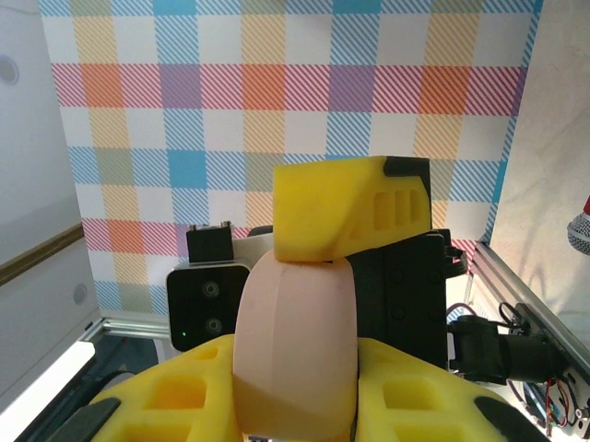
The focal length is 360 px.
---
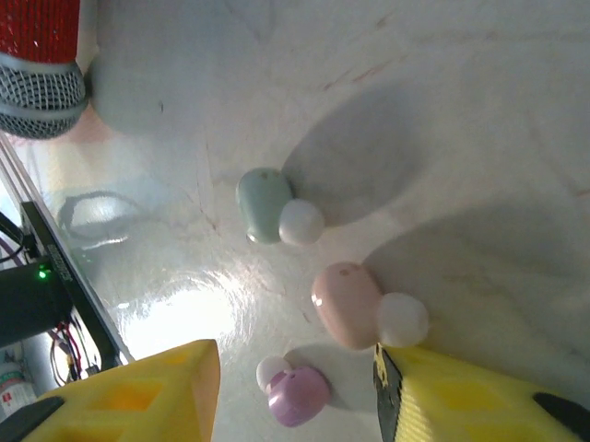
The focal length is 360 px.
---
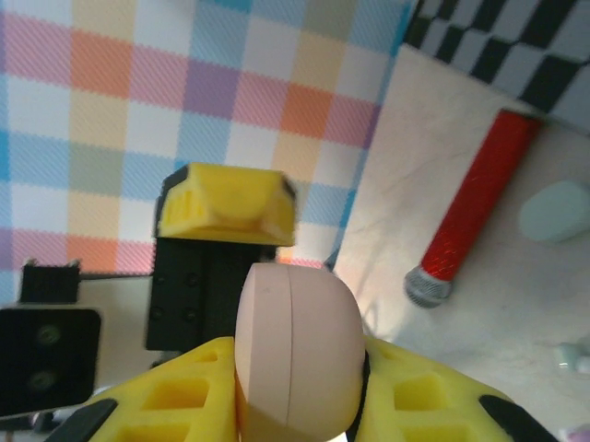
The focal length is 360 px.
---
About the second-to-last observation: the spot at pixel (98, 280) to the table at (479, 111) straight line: 0.27m
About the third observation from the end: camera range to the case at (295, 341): 0.08m
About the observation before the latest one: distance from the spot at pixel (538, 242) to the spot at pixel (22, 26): 0.19m
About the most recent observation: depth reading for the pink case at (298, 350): 0.07m
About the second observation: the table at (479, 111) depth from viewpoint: 0.07m
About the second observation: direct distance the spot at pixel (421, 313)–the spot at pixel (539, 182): 0.04m
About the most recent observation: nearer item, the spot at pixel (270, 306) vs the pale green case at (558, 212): the spot at pixel (270, 306)
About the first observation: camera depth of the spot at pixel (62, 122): 0.80m
